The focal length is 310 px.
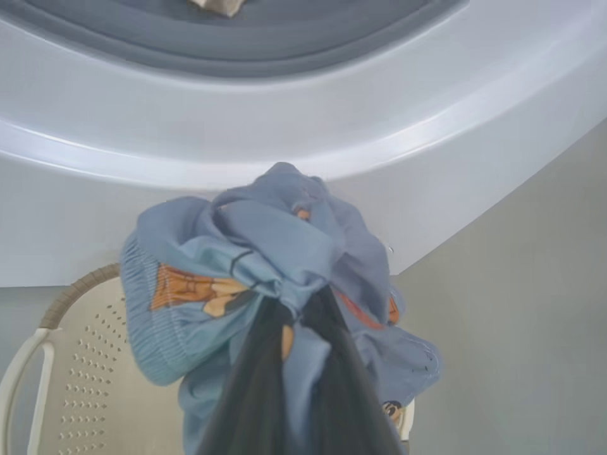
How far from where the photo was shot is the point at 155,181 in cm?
20.0

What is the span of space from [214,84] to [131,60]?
38mm

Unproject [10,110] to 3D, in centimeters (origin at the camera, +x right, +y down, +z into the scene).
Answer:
(-14.8, -5.9, 15.4)

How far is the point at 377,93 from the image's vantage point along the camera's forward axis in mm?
177

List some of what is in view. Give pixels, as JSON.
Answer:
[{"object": "bunched bear-print garment", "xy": [258, 253]}]

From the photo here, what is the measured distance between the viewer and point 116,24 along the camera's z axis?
13.2 centimetres

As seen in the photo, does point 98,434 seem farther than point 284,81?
Yes

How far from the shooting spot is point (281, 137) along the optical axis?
0.200m

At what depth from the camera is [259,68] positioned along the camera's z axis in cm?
15.8

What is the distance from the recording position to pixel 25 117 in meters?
0.158

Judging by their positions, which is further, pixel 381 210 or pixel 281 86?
pixel 381 210

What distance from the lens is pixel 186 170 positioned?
206mm

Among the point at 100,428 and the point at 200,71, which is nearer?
the point at 200,71

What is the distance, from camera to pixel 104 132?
0.578 feet

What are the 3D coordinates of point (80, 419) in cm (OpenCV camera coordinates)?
(-18.3, 15.8, 24.1)

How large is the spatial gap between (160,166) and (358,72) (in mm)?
132

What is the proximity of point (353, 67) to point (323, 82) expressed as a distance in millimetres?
17

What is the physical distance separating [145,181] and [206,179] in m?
0.038
